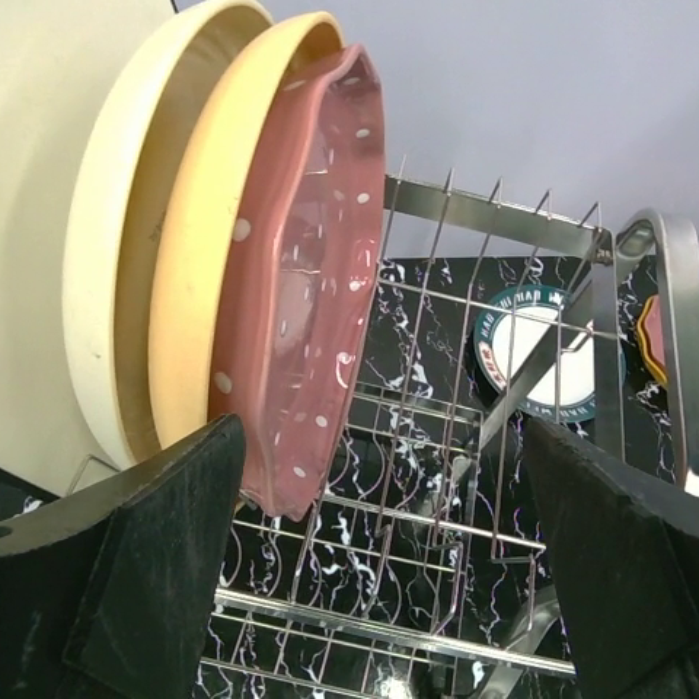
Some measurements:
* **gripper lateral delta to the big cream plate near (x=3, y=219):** 13.2 cm to the left
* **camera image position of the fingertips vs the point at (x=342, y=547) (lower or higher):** higher
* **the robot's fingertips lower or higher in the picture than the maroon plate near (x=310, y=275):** lower
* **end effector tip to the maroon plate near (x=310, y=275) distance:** 16.0 cm
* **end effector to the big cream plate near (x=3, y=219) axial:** 7.6 cm
